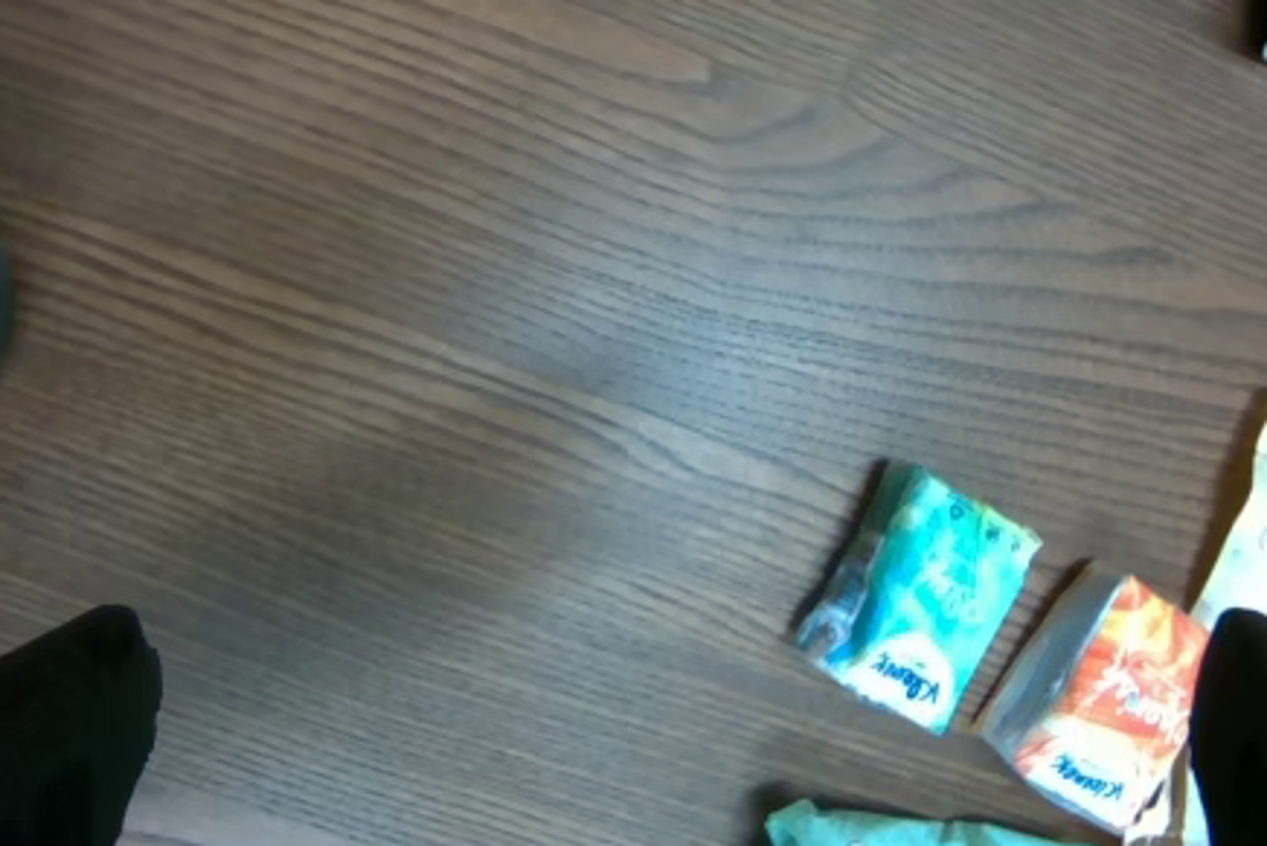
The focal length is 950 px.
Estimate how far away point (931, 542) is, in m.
0.300
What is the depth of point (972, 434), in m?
0.336
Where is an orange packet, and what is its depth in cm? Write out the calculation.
Position in the image: (1082, 722)
Edges: (1041, 792), (1166, 603)
Size in pixels = √((1166 - 1041)² + (792 - 603)²) = 227 px
Real size ≈ 7.6 cm
Depth = focal length × real size / size in pixels = 950 × 7.6 / 227 = 31.8 cm
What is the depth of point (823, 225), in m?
0.331
